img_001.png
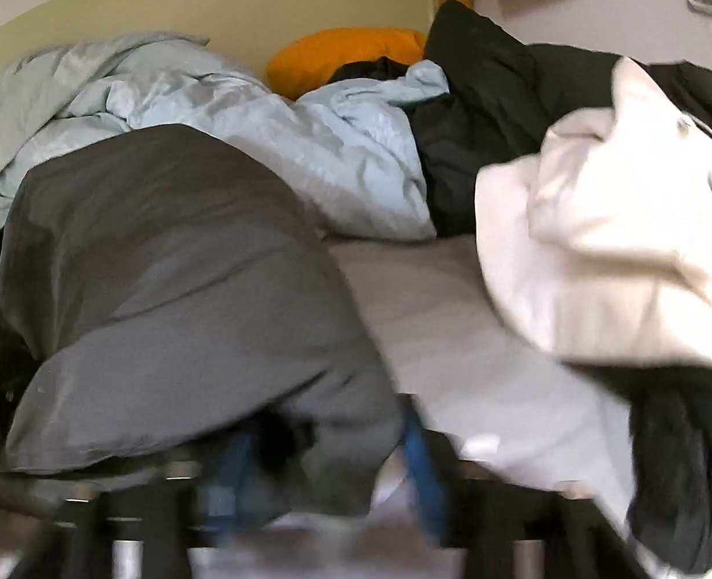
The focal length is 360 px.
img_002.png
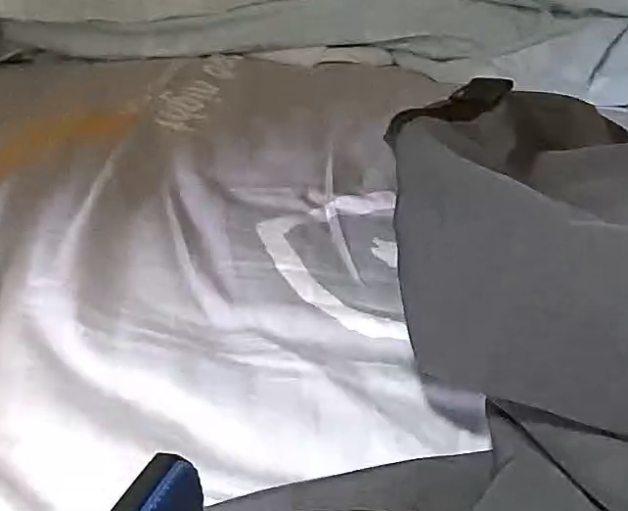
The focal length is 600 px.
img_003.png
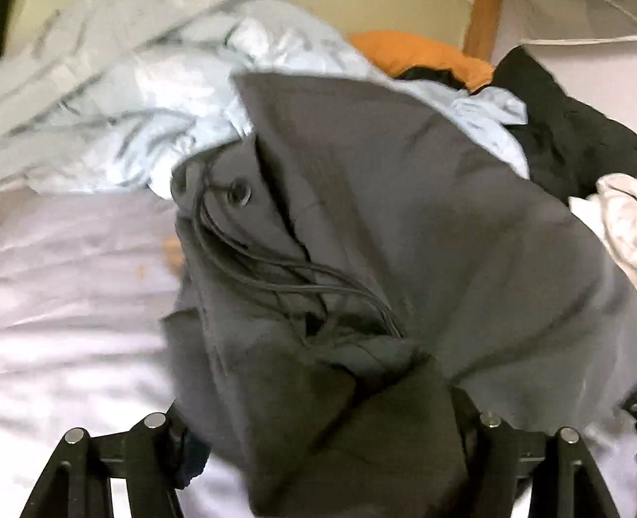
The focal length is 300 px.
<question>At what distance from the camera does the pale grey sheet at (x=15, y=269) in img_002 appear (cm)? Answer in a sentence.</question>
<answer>The pale grey sheet at (x=15, y=269) in img_002 is at a depth of 28.0 centimetres.</answer>
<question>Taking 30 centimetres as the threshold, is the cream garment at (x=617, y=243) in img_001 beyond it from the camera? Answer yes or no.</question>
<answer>no</answer>
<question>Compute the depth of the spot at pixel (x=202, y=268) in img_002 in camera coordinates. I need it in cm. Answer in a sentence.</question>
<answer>The spot at pixel (x=202, y=268) in img_002 lies at roughly 28.7 centimetres from the camera.</answer>
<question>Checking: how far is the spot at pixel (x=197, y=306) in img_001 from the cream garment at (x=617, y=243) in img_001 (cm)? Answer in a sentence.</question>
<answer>distance from the spot at pixel (x=197, y=306) in img_001 to the cream garment at (x=617, y=243) in img_001 is roughly 19.3 centimetres</answer>
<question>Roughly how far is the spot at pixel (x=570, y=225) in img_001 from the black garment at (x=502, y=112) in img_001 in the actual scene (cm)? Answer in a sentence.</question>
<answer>Measured point to point, the spot at pixel (x=570, y=225) in img_001 and the black garment at (x=502, y=112) in img_001 are 24.8 centimetres apart.</answer>
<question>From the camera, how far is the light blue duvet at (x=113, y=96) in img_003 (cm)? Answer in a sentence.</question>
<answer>The light blue duvet at (x=113, y=96) in img_003 has a depth from the camera of 30.4 centimetres.</answer>
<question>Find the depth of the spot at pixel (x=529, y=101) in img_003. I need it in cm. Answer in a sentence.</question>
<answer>Looking through the camera, the spot at pixel (x=529, y=101) in img_003 is about 37.9 centimetres away.</answer>
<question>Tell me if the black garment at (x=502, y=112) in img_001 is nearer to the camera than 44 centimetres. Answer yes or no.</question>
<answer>yes</answer>
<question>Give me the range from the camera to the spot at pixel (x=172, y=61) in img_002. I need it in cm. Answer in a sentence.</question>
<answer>The spot at pixel (x=172, y=61) in img_002 lies at roughly 58.9 centimetres from the camera.</answer>
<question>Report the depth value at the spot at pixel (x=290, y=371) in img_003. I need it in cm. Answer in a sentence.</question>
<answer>Along the camera's viewing axis, the spot at pixel (x=290, y=371) in img_003 is 8.8 centimetres out.</answer>
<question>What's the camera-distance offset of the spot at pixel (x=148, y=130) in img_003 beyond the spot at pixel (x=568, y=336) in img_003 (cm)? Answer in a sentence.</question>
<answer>Behind the spot at pixel (x=568, y=336) in img_003, at a greater camera distance, sits the spot at pixel (x=148, y=130) in img_003, by 23.1 centimetres.</answer>
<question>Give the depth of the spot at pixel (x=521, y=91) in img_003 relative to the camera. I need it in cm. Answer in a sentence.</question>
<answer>The depth of the spot at pixel (x=521, y=91) in img_003 is 39.3 centimetres.</answer>
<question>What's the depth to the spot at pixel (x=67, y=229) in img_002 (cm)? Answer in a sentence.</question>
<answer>The spot at pixel (x=67, y=229) in img_002 lies at roughly 31.5 centimetres from the camera.</answer>
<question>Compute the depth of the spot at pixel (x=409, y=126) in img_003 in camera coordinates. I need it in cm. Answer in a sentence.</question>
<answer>The range from the camera to the spot at pixel (x=409, y=126) in img_003 is 16.4 centimetres.</answer>
